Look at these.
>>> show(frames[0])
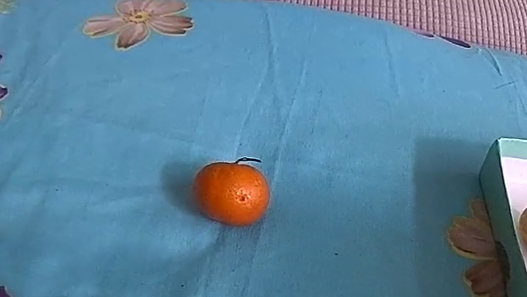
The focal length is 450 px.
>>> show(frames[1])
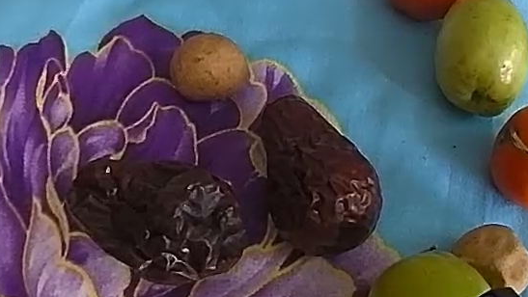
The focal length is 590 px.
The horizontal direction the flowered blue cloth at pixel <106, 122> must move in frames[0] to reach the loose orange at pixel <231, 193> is right.
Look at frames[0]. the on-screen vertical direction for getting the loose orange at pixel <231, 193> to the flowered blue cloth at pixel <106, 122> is up
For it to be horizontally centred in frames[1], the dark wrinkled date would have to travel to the right.
